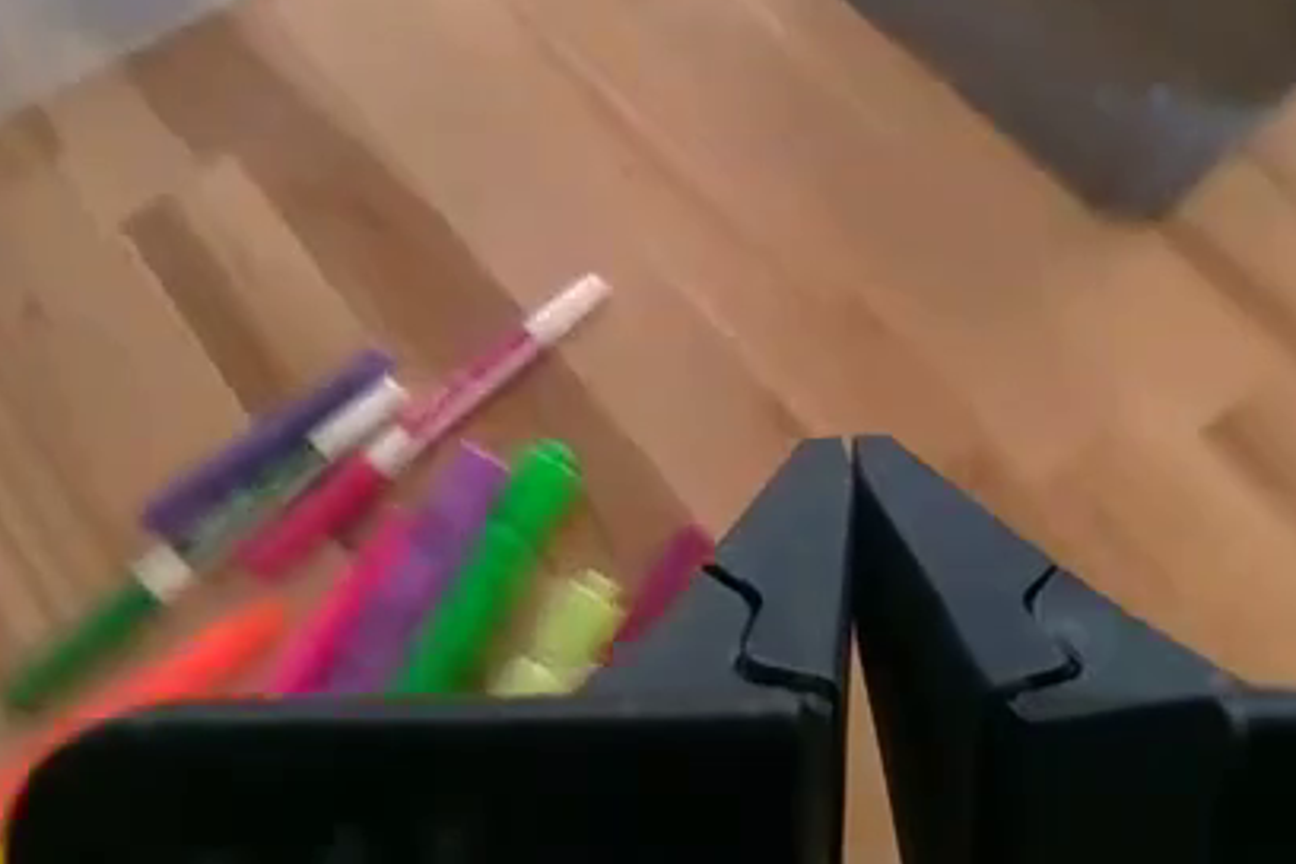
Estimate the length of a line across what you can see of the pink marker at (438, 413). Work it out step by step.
Actual size ≈ 13.5 cm
Edge pixels: (254, 572), (596, 278)
Apparent size = √((596 − 254)² + (572 − 278)²) = 451 px
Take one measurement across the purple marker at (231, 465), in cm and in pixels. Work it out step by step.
Actual size ≈ 8.4 cm
Edge pixels: (149, 532), (374, 350)
Apparent size = √((374 − 149)² + (532 − 350)²) = 289 px
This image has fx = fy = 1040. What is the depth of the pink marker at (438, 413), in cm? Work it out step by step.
Depth = focal length × actual size ÷ apparent size = 1040 × 13.5 ÷ 451 = 31.1 cm
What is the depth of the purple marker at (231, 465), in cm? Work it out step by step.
Depth = focal length × actual size ÷ apparent size = 1040 × 8.4 ÷ 289 = 30.2 cm
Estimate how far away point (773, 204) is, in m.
0.35
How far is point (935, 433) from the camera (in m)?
0.32
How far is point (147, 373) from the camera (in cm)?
33.2
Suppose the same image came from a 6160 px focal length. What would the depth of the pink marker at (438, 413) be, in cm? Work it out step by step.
Depth = focal length × actual size ÷ apparent size = 6160 × 13.5 ÷ 451 = 184.4 cm
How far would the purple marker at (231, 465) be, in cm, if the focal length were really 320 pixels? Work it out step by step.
Depth = focal length × actual size ÷ apparent size = 320 × 8.4 ÷ 289 = 9.3 cm
